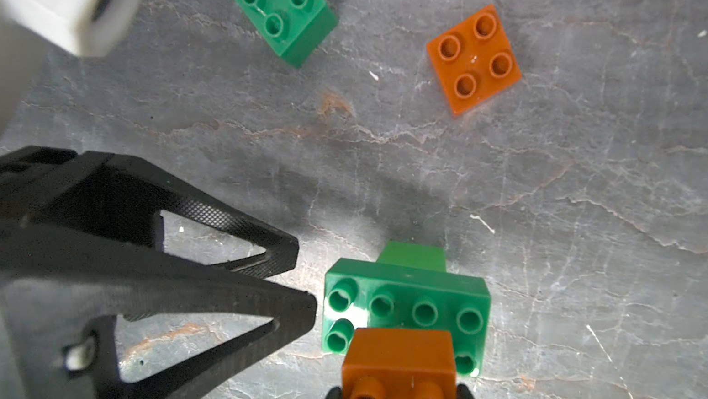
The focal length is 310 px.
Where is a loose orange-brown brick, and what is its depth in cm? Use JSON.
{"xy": [474, 58], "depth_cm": 13.3}
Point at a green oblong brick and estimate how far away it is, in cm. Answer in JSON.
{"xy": [273, 3], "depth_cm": 14.0}
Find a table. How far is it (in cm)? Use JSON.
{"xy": [634, 165], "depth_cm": 15.0}
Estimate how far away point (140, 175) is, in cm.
12.1
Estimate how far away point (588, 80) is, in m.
0.15
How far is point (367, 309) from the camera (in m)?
0.12
